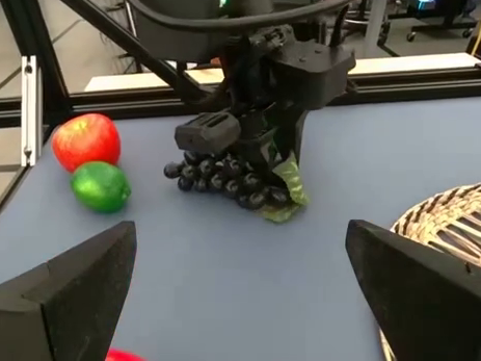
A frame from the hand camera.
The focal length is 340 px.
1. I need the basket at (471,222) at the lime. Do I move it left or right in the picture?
left
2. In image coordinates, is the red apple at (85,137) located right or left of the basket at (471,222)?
left
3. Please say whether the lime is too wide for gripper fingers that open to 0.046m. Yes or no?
yes
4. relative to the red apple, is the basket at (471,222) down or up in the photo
down
